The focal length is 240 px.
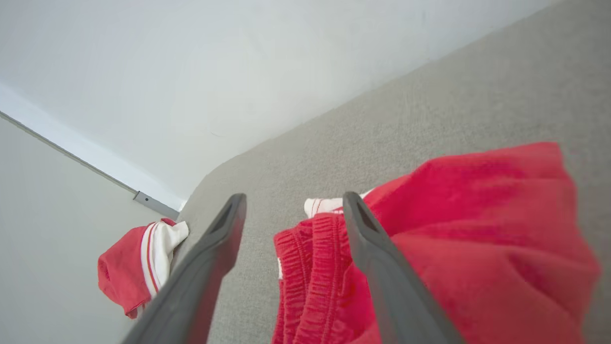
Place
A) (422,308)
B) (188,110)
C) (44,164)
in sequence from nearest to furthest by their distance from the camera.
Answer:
1. (422,308)
2. (188,110)
3. (44,164)

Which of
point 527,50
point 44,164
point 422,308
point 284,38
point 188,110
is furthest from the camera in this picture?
point 44,164

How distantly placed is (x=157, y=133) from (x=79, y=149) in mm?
447

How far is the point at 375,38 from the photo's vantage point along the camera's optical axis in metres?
0.424

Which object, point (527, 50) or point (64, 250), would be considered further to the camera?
point (64, 250)

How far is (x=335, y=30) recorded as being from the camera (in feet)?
1.421

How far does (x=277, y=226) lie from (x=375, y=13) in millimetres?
360

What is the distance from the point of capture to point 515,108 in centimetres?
19.4

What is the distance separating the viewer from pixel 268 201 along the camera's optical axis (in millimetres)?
367

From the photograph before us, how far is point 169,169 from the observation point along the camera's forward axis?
33.27 inches

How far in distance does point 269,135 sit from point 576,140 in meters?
0.554

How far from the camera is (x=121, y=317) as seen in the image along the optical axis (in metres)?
0.857

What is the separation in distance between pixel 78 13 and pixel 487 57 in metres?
0.720

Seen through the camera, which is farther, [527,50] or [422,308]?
[527,50]

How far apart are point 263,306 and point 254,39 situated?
1.512 feet

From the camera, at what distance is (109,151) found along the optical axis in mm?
858

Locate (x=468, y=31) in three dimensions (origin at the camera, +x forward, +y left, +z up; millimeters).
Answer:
(373, -245, 211)

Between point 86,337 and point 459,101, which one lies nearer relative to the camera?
point 459,101

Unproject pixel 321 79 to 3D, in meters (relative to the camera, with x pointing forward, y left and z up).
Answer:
(0.500, -0.032, 0.183)

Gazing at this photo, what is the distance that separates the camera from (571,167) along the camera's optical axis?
138 mm

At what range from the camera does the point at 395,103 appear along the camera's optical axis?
0.326 meters

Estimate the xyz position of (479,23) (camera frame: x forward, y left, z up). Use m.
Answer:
(0.361, -0.254, 0.217)

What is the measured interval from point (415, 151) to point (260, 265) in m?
0.206
